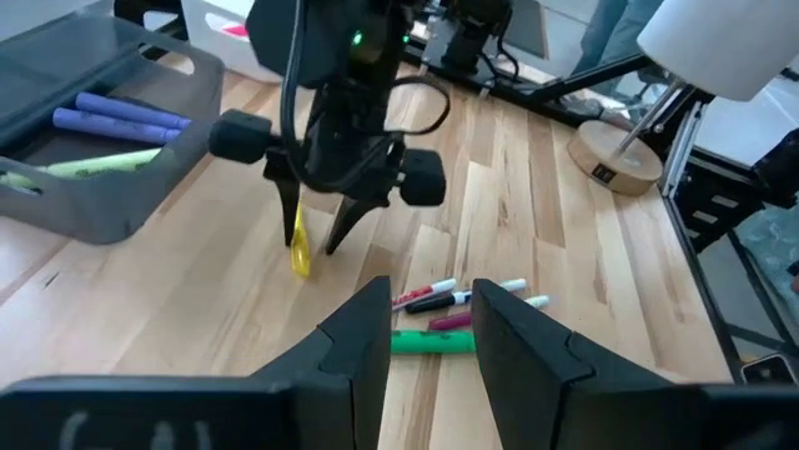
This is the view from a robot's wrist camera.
- So how far away from us is the purple highlighter at (93, 104) in this picture?
- 387mm.
- In the approach direction, what's the distance between the fingertips and the yellow-green marker at (95, 164)?
- 243mm.
- State the up/down offset of the purple highlighter at (93, 104) from the gripper's pointing line in the end effector's frame.
- 36mm up.
- How far do the fingertips need to slide left or right to match up with the red marker at (442, 286)?
- 27mm right.
- How far does the hand need to go straight ahead to be even with the red marker at (442, 286)?
- 242mm.
